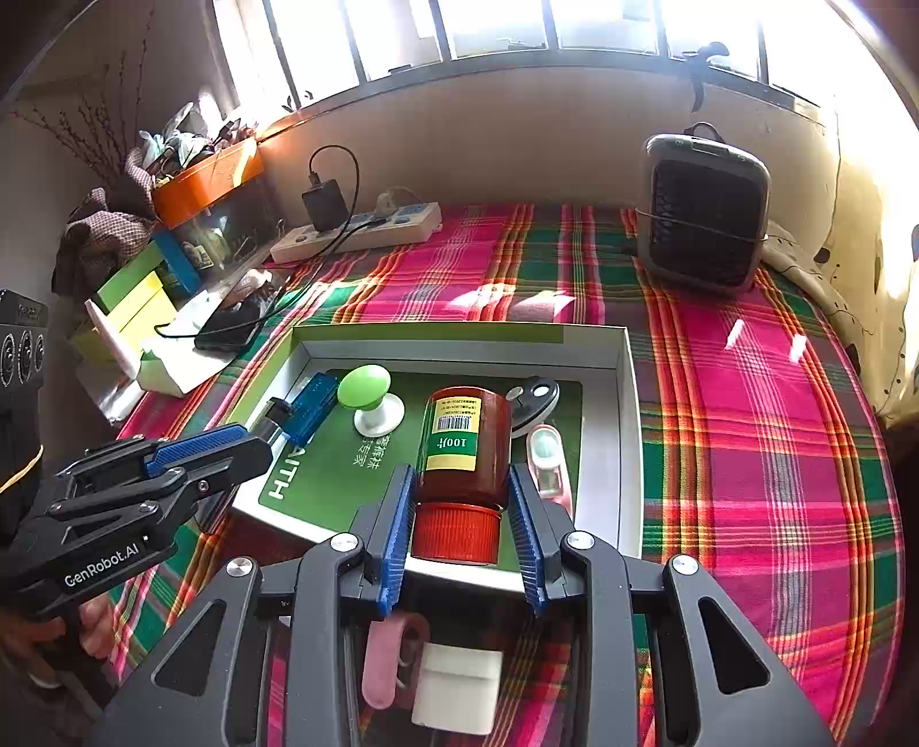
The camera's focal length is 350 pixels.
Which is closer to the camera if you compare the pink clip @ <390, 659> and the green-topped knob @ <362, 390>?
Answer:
The pink clip.
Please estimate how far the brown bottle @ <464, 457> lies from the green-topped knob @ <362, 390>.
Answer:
0.111 metres.
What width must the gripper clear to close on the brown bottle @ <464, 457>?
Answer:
0.028 metres.
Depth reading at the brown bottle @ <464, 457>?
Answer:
0.106 metres.
